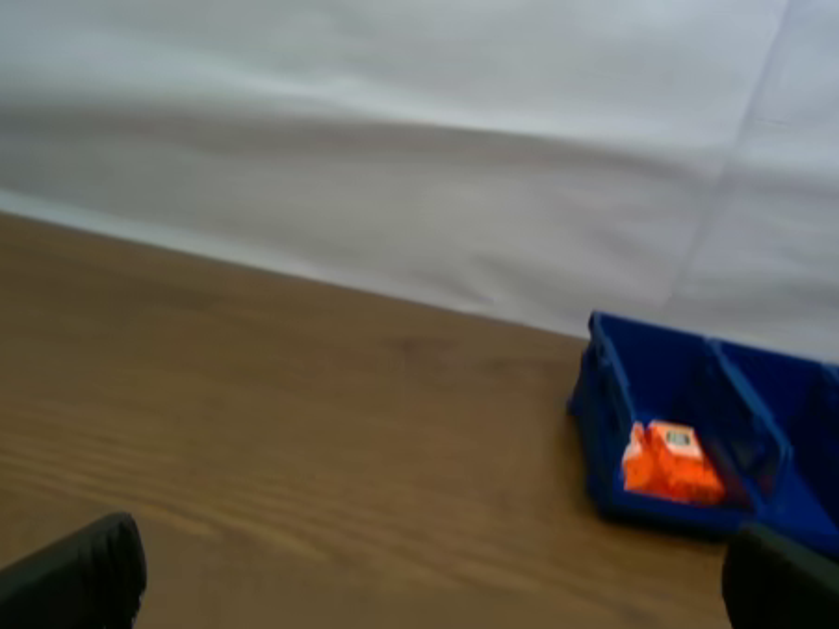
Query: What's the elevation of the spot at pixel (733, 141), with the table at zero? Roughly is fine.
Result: It's 22cm up.
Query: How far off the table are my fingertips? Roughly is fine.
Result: I'd estimate 19cm.
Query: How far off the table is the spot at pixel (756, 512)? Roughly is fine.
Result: It's 4cm up.
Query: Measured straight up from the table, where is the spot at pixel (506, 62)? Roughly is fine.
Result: Its height is 25cm.
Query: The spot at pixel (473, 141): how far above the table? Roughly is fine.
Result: It's 17cm up.
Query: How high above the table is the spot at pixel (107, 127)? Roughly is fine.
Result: Its height is 11cm.
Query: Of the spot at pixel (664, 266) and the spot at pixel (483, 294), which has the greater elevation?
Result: The spot at pixel (664, 266) is higher.
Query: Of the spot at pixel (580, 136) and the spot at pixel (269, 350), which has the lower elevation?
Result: It's the spot at pixel (269, 350).
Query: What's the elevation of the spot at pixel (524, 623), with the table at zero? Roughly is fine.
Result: It's 0cm up.
